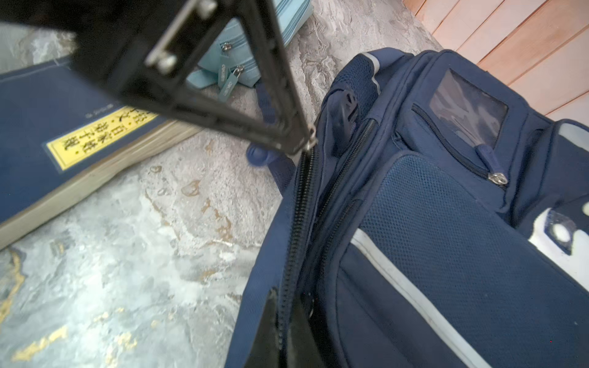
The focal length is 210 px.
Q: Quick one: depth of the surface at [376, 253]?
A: About 120 millimetres
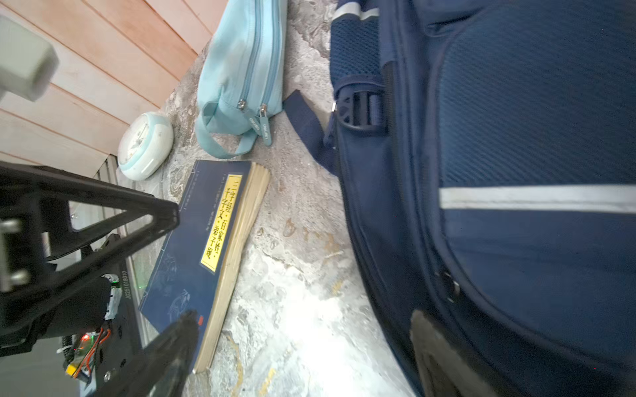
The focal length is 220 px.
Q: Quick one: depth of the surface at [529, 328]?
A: About 83 millimetres
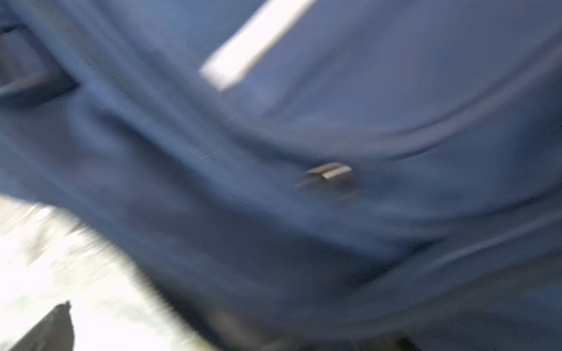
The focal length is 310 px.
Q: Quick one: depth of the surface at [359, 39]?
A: About 94 millimetres
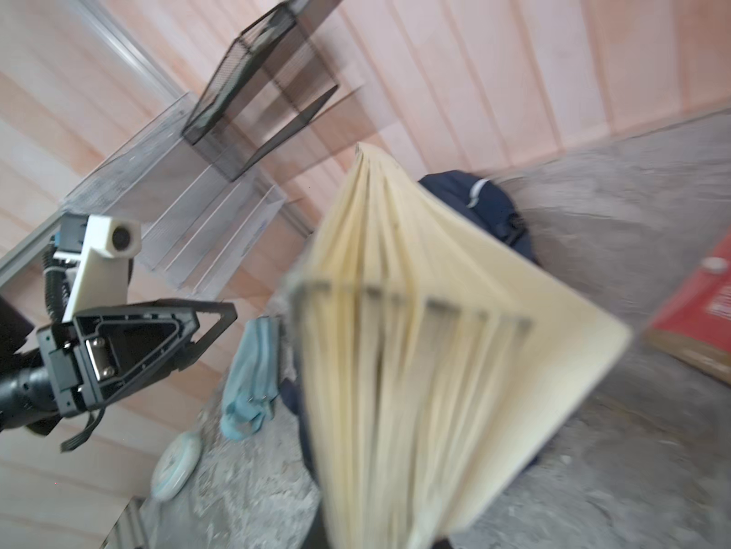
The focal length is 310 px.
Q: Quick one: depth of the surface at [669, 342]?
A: About 240 millimetres
